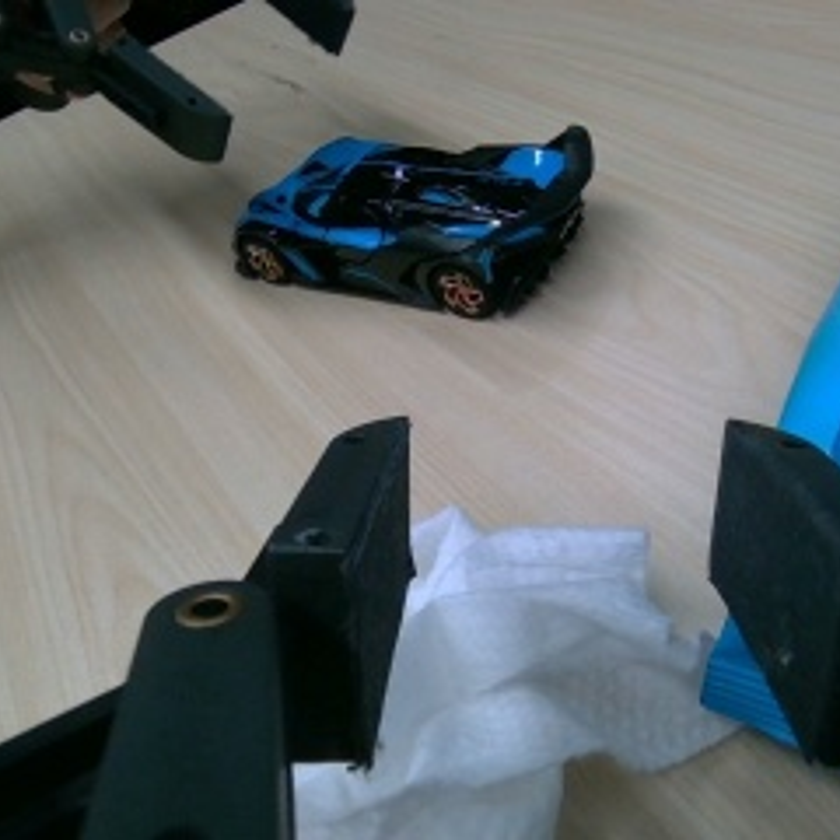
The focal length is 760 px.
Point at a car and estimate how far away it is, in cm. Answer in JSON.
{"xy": [432, 229], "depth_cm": 25.2}
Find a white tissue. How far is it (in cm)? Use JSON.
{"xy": [544, 666], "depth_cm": 15.0}
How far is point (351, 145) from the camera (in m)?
0.307
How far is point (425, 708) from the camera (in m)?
0.149
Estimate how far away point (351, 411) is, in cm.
23.9
